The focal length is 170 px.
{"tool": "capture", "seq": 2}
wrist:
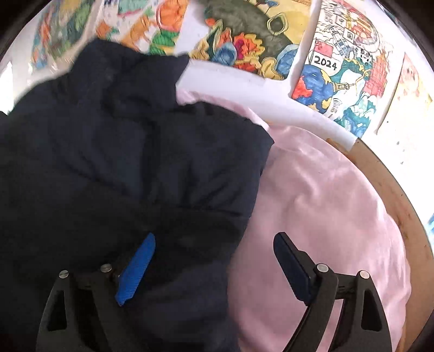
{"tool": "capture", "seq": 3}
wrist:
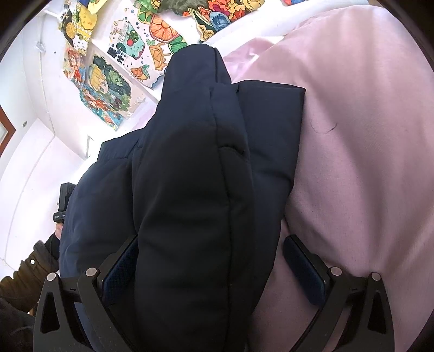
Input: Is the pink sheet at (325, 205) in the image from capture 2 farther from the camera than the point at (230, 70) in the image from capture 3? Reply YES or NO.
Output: NO.
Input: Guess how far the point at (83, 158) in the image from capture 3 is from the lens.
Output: 1719 mm.
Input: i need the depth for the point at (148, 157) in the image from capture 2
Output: 132 mm.
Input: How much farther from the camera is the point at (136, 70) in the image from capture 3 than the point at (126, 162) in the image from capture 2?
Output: 312 mm.
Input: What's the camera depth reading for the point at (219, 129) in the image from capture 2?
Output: 154 mm.
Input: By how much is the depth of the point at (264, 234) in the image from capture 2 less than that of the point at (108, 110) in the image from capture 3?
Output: 564 mm.
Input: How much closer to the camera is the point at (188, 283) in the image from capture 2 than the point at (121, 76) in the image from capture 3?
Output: 387 mm.
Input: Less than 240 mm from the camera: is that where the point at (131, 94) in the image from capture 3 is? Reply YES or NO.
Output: NO.
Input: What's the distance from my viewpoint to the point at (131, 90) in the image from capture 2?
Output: 163 mm.
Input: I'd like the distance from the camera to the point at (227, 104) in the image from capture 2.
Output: 258 mm.
